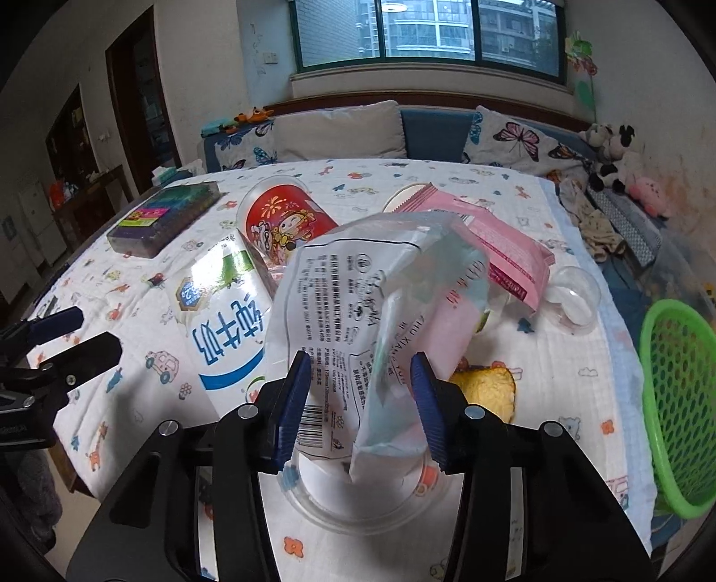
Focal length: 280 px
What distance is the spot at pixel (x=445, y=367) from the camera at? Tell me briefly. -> Roughly 120 mm from the viewpoint.
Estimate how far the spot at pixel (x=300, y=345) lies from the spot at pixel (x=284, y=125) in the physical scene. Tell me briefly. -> About 1323 mm, straight-line.
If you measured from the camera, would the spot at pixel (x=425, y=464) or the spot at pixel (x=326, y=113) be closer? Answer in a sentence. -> The spot at pixel (x=425, y=464) is nearer the lens.
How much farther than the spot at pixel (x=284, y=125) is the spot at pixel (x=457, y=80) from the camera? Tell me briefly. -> 249 mm.
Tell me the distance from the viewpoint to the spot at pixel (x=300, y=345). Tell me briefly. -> Depth: 114 mm.
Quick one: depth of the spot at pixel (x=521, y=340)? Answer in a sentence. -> It's roughly 190 mm from the lens.
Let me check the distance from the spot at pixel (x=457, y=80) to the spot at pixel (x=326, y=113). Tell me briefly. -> Roughly 1034 mm.
